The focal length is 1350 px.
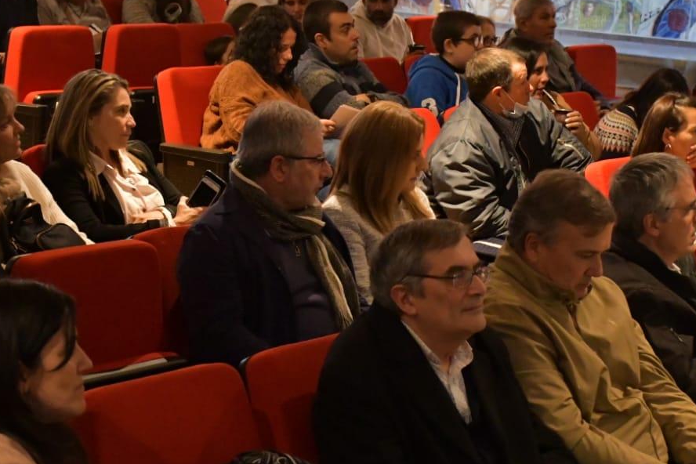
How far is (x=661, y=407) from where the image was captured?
2958mm

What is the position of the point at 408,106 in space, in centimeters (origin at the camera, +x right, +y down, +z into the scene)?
(28, -59, 631)

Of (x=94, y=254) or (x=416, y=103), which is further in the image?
(x=416, y=103)

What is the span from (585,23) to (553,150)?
5.65 metres

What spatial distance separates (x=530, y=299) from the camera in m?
2.83

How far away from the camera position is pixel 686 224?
3209 mm

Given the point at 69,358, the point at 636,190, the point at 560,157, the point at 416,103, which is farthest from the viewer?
the point at 416,103

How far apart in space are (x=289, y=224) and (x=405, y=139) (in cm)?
50

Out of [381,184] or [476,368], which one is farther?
[381,184]

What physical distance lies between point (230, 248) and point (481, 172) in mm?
1730

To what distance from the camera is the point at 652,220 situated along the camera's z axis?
10.5 ft

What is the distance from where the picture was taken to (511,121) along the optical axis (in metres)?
4.99

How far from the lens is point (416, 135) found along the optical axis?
366cm

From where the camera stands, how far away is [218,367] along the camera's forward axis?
2.55m

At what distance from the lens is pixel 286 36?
5.66 m

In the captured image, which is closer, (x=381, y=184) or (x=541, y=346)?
(x=541, y=346)

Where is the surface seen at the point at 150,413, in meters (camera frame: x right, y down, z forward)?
(-0.36, 0.33, 2.42)

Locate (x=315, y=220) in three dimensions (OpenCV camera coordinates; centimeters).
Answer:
(-8, -3, 335)

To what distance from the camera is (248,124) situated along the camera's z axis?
3364mm

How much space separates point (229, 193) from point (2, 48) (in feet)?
14.3

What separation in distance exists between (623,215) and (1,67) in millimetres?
4227

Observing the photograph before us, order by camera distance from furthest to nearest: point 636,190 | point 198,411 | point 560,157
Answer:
point 560,157, point 636,190, point 198,411

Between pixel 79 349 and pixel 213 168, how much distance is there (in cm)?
340
